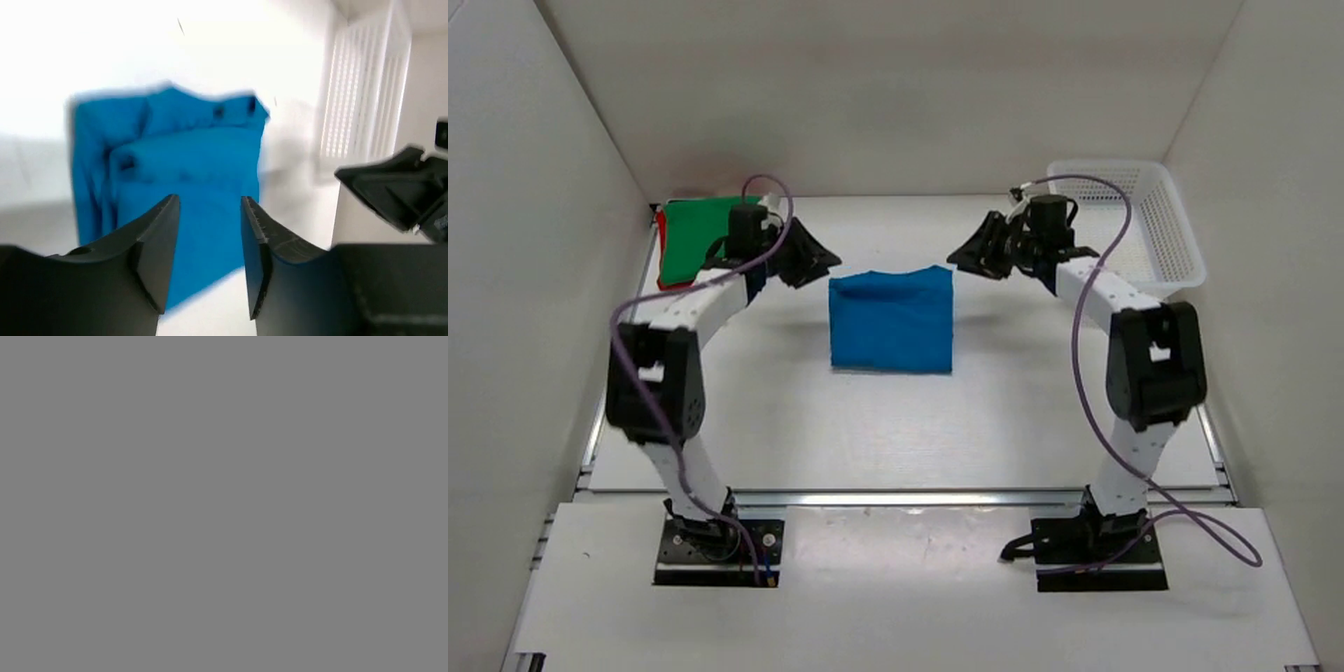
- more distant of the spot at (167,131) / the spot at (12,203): the spot at (167,131)
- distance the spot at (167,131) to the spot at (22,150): 12.2 cm
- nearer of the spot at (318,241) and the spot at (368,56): the spot at (368,56)
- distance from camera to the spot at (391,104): 70.5 cm
